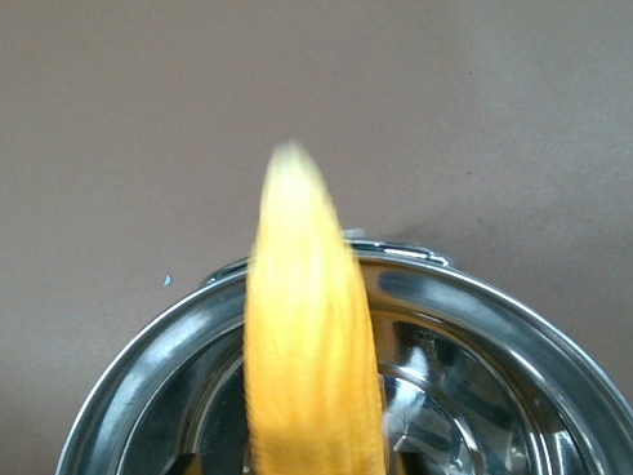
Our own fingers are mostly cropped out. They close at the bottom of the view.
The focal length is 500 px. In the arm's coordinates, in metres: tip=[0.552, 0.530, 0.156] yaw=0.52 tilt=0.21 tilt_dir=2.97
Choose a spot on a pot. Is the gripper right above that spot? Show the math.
Pot: at (538, 334)
Spot straight below the gripper: (308, 458)
Gap right in the picture ≈ 0.082 m
Gap up in the picture ≈ 0.042 m
Picture right, in the arm's axes = (cos(yaw), sin(yaw)) = (cos(0.52), sin(0.52)) = (0.868, 0.497)
Picture up, in the arm's axes = (-sin(yaw), cos(yaw)) = (-0.497, 0.868)
Move = gap right × picture right + gap up × picture up = 0.082 × (0.868, 0.497) + 0.042 × (-0.497, 0.868) = (0.050, 0.077) m
Goal = tip + move = (0.552, 0.530) + (0.050, 0.077) = (0.602, 0.607) m
Distance to move = √(0.050² + 0.077²) = 0.092 m
Lined up (within 0.02 m)? 0.092 ≥ 0.02, so no
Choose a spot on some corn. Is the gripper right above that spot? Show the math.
Corn: at (312, 403)
Spot straight below the gripper: (308, 458)
Gap right in the picture ≈ 0.002 m
Gap up in the picture ≈ 0.020 m
Picture right, in the arm's axes = (cos(yaw), sin(yaw)) = (cos(0.52), sin(0.52)) = (0.868, 0.497)
Picture up, in the arm's axes = (-sin(yaw), cos(yaw)) = (-0.497, 0.868)
Move = gap right × picture right + gap up × picture up = 0.002 × (0.868, 0.497) + 0.020 × (-0.497, 0.868) = (-0.008, 0.018) m
Goal = tip + move = (0.552, 0.530) + (-0.008, 0.018) = (0.544, 0.548) m
Distance to move = √((-0.008)² + 0.018²) = 0.01970 m
Lined up (within 0.02 m)? 0.01970 < 0.02, so yes
